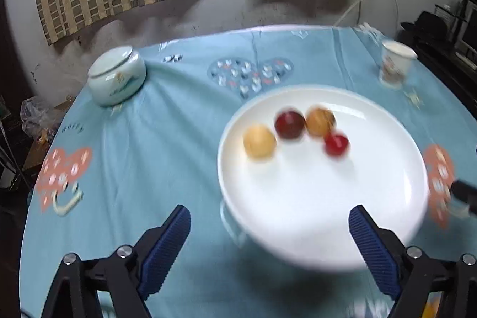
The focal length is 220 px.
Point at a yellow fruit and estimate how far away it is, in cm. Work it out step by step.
Location: (260, 142)
Edges: (257, 124), (261, 160)
Apparent size = √((261 − 257)² + (160 − 124)²) = 36 px
True size ≈ 4.3 cm
Depth = focal length × true size / apparent size = 220 × 4.3 / 36 = 26.3 cm
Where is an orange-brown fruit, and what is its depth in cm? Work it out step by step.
Location: (319, 121)
Edges: (319, 138), (321, 106)
Apparent size = √((321 − 319)² + (138 − 106)²) = 32 px
True size ≈ 4.1 cm
Depth = focal length × true size / apparent size = 220 × 4.1 / 32 = 28.2 cm
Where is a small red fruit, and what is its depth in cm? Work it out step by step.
Location: (337, 143)
Edges: (333, 157), (338, 132)
Apparent size = √((338 − 333)² + (157 − 132)²) = 25 px
True size ≈ 3.1 cm
Depth = focal length × true size / apparent size = 220 × 3.1 / 25 = 27.3 cm
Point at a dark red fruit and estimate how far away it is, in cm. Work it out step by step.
Location: (289, 124)
Edges: (274, 124), (305, 124)
Apparent size = 305 − 274 = 31 px
True size ≈ 3.9 cm
Depth = focal length × true size / apparent size = 220 × 3.9 / 31 = 27.7 cm
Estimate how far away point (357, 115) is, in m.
0.308
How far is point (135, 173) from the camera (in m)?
0.256
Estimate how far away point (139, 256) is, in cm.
6.5
